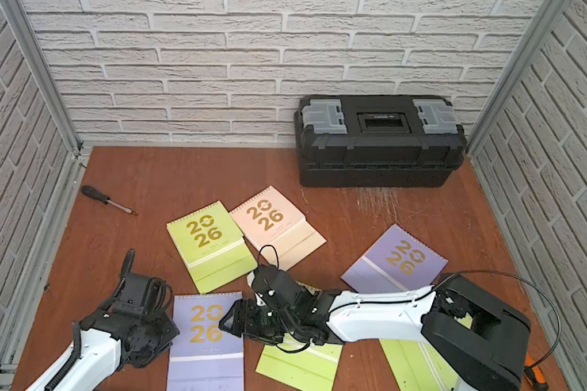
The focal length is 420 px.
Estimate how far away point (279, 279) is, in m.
0.690
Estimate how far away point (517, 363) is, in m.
0.472
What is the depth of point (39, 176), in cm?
108.2
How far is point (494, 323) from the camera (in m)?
0.504
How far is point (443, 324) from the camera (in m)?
0.482
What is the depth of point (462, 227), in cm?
106.6
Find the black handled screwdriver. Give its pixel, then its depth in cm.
(91, 192), 110.9 cm
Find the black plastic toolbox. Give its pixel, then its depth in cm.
(342, 140), 101.4 cm
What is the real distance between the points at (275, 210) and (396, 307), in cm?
55.2
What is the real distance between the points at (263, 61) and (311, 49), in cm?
12.3
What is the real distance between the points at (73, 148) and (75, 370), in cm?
86.8
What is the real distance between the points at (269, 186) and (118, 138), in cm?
49.0
